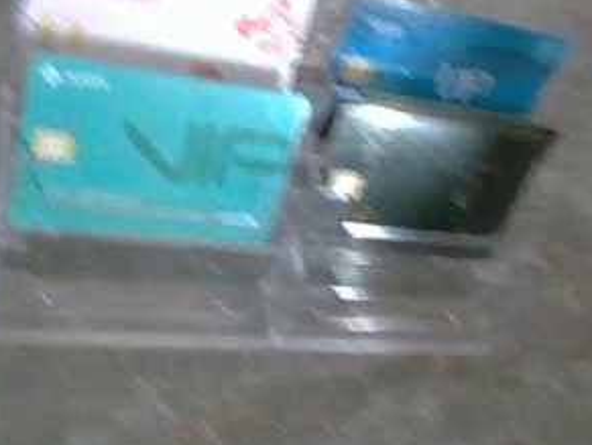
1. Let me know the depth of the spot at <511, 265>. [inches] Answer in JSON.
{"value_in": 14.1}
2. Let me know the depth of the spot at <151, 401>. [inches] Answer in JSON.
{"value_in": 10.0}
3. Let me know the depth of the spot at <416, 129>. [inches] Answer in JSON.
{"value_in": 10.5}
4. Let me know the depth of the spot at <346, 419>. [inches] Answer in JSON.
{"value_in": 11.1}
